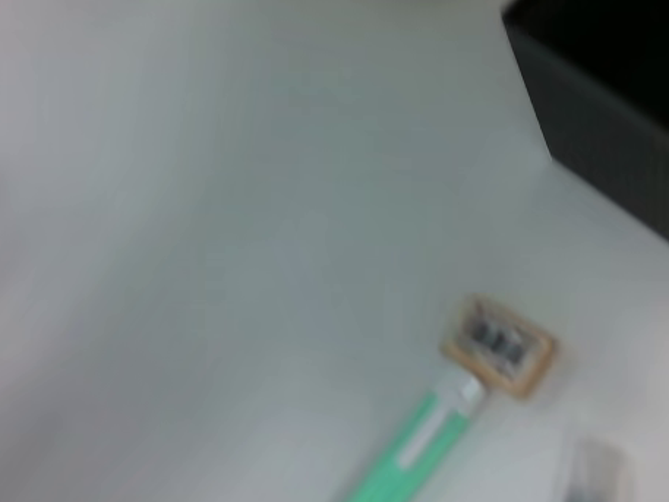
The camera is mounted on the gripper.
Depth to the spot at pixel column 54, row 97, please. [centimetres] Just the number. 36.7
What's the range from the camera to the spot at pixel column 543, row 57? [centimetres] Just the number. 20.1
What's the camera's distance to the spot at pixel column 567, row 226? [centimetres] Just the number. 28.8
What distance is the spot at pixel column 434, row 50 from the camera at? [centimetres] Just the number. 31.7
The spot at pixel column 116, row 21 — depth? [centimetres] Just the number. 36.5
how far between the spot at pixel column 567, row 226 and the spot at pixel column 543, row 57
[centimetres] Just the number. 9.8
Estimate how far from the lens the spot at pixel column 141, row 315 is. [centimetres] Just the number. 33.3
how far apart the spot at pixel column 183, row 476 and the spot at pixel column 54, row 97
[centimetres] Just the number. 16.2
